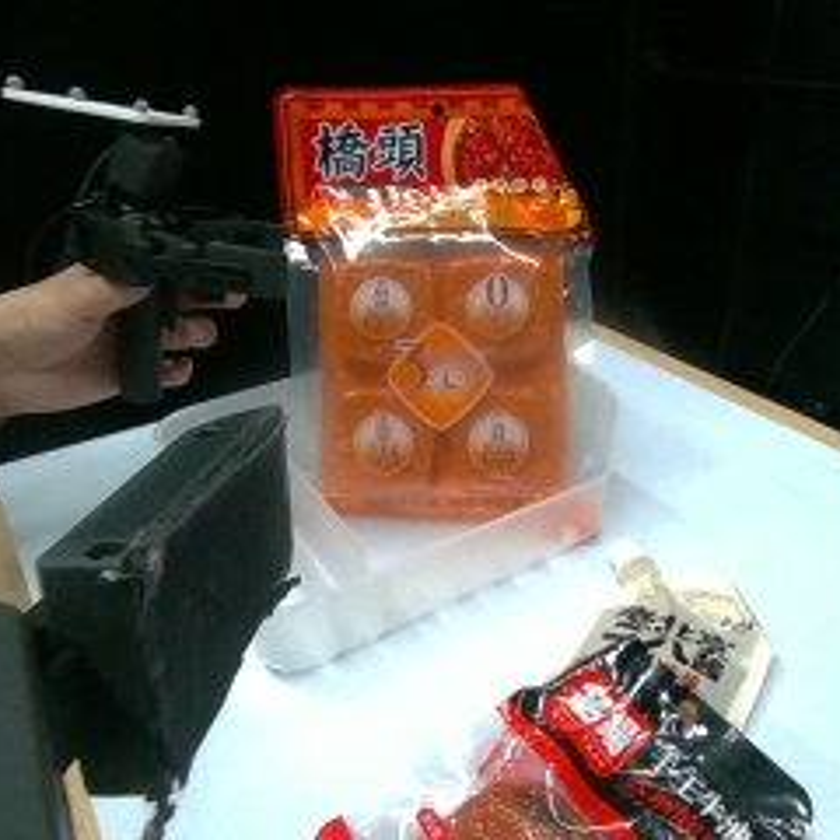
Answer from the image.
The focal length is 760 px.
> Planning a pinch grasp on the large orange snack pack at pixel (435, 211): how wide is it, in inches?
about 7.0 inches
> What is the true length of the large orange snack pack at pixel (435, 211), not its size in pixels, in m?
about 0.256 metres
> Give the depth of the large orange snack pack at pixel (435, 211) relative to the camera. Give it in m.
about 0.451 metres
